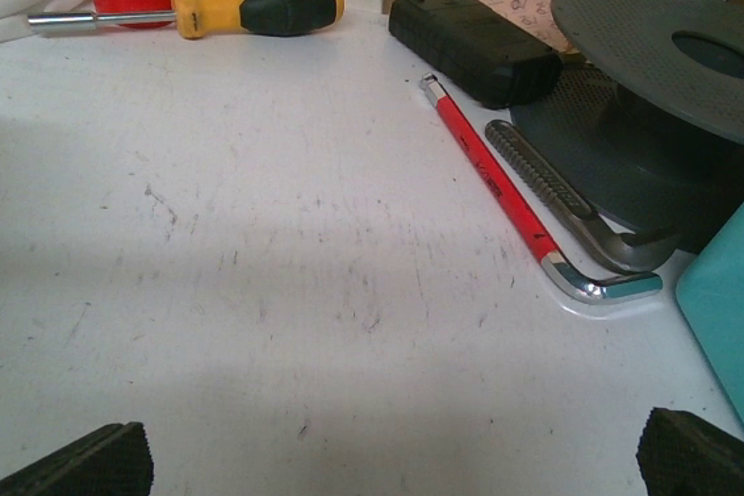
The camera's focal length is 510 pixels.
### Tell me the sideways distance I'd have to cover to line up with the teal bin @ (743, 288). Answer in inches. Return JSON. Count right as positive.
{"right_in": 5.5}

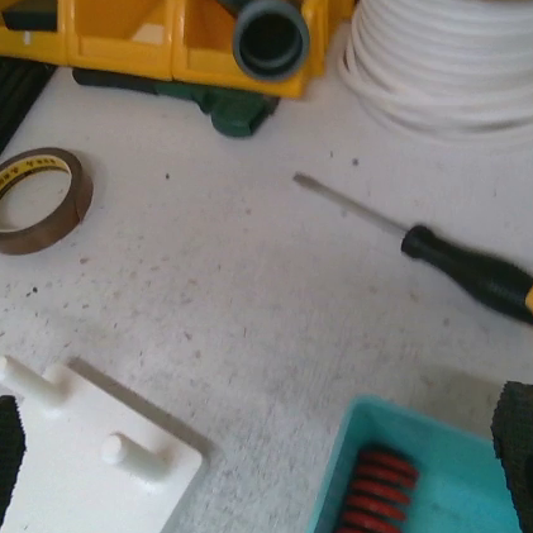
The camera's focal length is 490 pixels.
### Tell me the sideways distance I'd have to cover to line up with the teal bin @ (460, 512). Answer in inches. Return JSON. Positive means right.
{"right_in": 4.1}

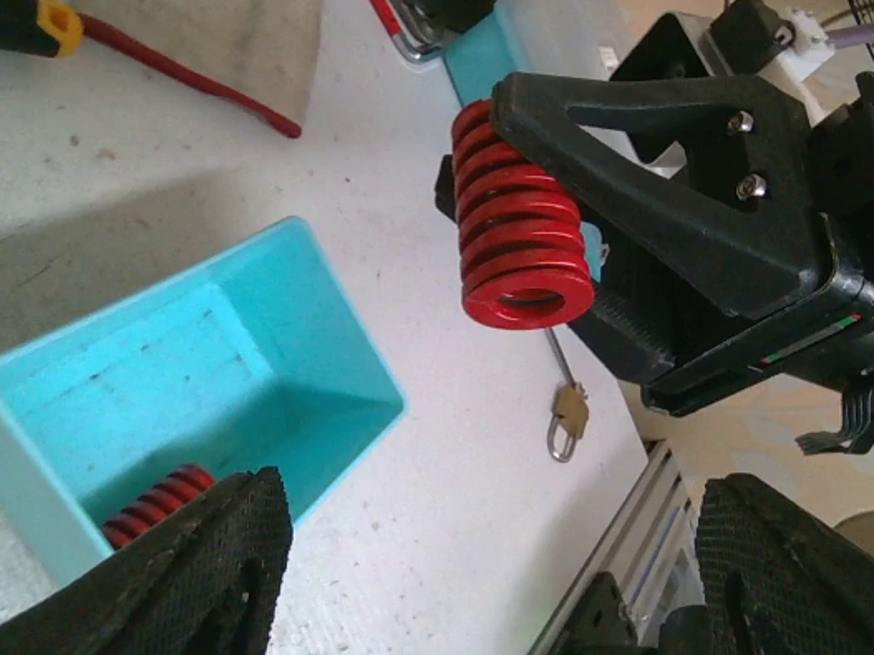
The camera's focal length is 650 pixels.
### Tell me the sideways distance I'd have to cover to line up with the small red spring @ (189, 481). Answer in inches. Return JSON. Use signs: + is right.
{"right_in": -5.0}

